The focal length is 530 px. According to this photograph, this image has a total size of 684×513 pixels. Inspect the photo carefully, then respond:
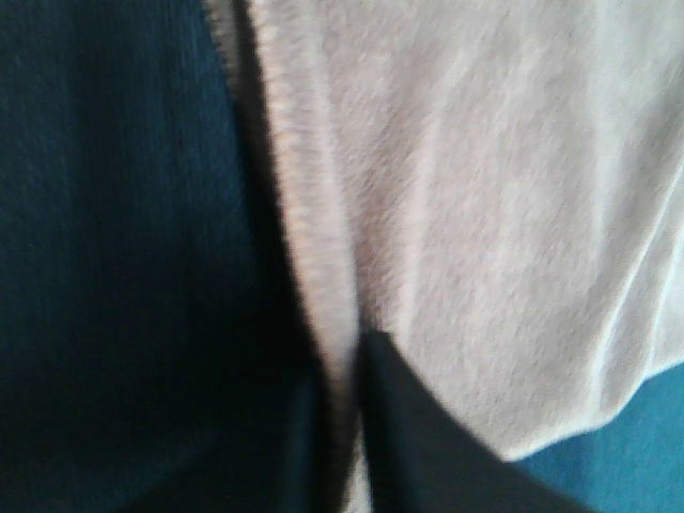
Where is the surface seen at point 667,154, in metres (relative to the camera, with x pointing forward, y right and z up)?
(0.208, 0.128, 0.031)

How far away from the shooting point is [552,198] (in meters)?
0.166

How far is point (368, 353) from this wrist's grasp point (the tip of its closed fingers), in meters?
0.014

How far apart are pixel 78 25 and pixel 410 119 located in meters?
0.073

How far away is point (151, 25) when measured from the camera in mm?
90

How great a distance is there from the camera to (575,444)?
184 millimetres

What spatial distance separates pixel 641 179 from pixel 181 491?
0.195m

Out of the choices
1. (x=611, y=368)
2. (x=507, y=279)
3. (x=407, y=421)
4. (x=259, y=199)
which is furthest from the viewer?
(x=611, y=368)

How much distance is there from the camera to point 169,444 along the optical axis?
96mm

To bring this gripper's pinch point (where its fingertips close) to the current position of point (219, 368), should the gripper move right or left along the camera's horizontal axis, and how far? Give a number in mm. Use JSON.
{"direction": "left", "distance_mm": 23}

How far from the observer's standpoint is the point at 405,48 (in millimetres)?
125

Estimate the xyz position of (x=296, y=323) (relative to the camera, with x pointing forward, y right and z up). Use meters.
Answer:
(0.110, -0.009, -0.019)

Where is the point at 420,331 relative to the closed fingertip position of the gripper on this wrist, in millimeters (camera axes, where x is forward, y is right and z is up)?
(14, 21, 7)

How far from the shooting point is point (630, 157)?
19.2 cm

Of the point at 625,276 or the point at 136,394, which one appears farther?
the point at 625,276

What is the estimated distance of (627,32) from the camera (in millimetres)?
186

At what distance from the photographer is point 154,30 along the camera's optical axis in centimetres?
9.0

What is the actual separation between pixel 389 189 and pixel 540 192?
63 millimetres

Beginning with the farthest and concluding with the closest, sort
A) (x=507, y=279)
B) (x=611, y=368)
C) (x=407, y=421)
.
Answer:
(x=611, y=368) → (x=507, y=279) → (x=407, y=421)

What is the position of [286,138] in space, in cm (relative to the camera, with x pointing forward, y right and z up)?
(10.4, -1.1, 1.9)

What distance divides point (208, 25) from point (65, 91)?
2.8 cm

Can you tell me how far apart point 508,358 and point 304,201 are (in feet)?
0.290

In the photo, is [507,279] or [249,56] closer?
[249,56]

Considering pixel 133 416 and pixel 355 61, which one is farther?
pixel 355 61

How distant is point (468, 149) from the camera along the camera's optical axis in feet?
0.468

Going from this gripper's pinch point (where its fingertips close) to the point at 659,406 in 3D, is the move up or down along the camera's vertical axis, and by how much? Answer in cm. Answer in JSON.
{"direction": "down", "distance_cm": 4.1}

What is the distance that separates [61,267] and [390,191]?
71mm
